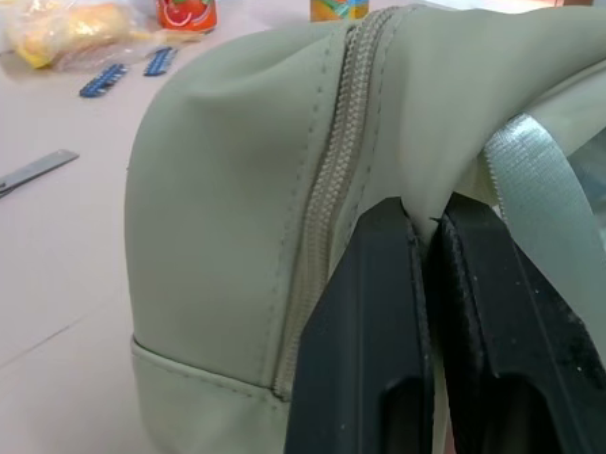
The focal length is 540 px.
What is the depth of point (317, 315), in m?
0.07
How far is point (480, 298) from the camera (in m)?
0.07
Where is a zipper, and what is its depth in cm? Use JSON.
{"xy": [338, 163], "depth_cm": 11.2}
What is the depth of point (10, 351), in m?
0.23
